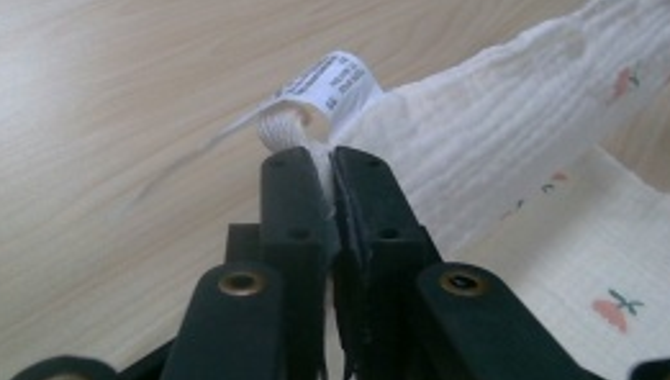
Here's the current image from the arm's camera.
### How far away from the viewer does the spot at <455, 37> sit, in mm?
434

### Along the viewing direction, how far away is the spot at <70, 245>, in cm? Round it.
22

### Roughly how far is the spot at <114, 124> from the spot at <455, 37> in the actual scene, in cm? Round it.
27

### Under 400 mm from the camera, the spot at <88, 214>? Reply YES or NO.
YES.

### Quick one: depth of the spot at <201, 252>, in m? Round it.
0.24

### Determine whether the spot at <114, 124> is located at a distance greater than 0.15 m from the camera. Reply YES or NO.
YES.

